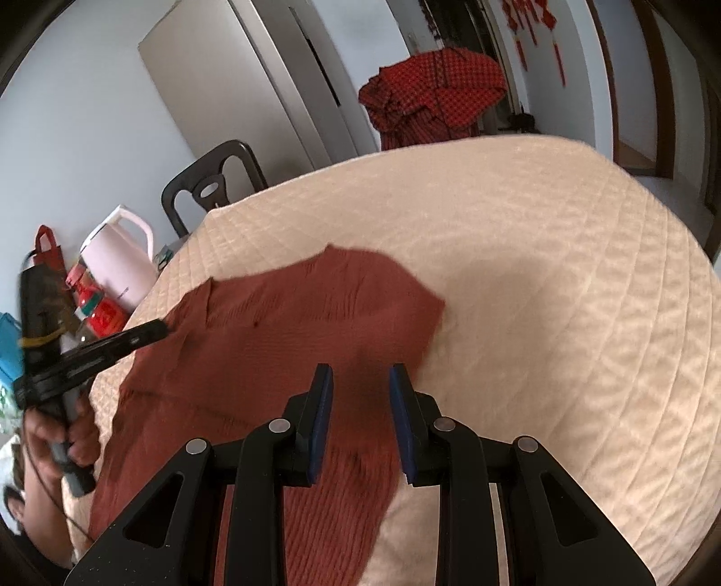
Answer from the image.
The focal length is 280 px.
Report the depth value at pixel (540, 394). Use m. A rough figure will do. ~0.12 metres.
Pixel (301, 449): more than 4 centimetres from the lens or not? Yes.
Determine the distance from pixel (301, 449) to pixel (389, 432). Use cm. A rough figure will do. ~7 centimetres.
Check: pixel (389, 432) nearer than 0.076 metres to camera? No.
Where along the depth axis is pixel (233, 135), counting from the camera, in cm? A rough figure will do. ~94 centimetres.
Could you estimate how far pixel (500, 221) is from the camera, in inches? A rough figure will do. ~9 inches.
